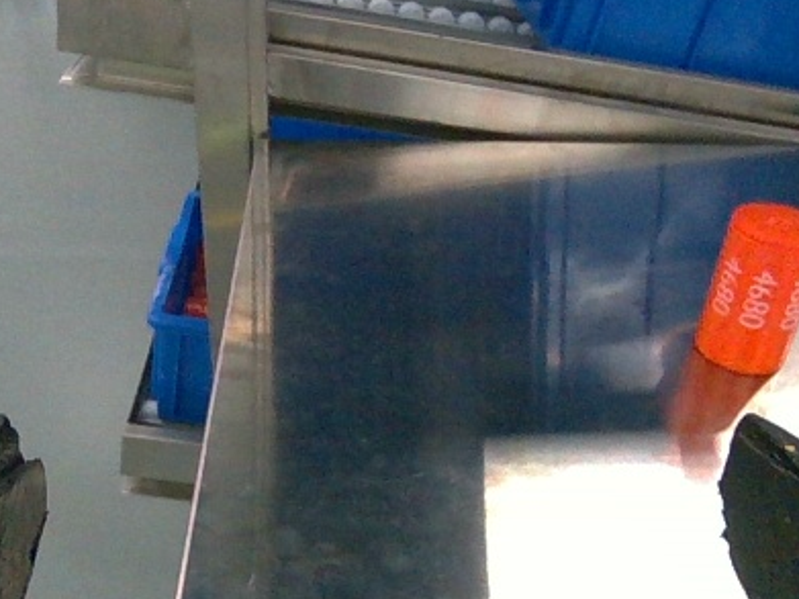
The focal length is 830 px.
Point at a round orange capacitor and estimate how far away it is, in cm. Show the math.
Position in the image: (775, 246)
Edge pixels: (733, 371), (788, 206)
Size in pixels = sqrt((788 - 733)**2 + (371 - 206)**2) = 174 px
Physical size ~ 9.4 cm
Distance from the camera = focal length * physical size / size in pixels = 830 * 9.4 / 174 = 44.8 cm
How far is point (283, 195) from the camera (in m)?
0.653
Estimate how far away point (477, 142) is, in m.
0.751
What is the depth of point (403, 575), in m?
0.335
